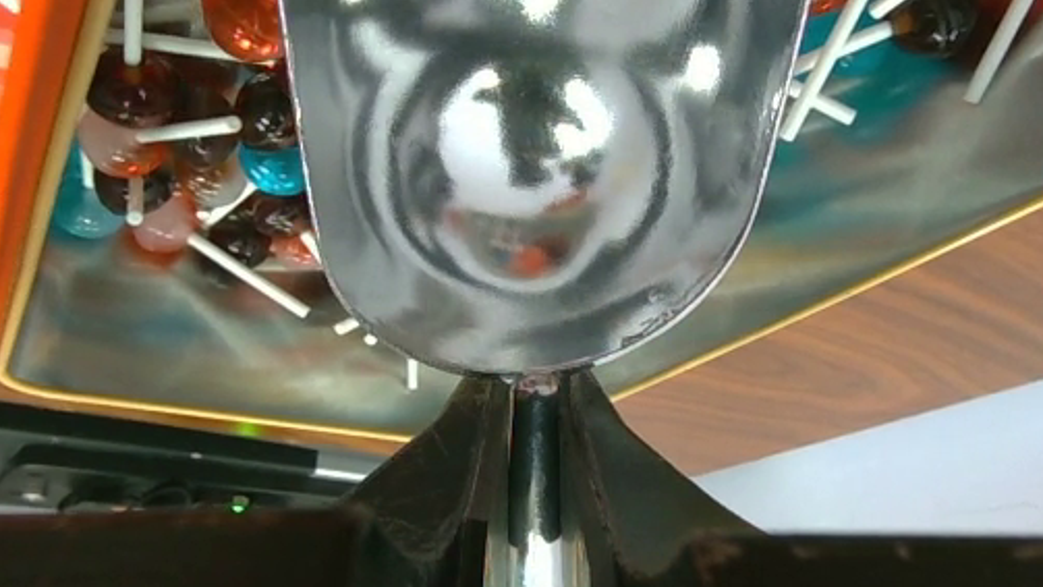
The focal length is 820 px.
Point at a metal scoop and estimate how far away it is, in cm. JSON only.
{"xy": [542, 34], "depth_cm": 10.4}
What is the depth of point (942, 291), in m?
0.262
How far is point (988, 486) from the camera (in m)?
0.410
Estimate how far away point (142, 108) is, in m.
0.139
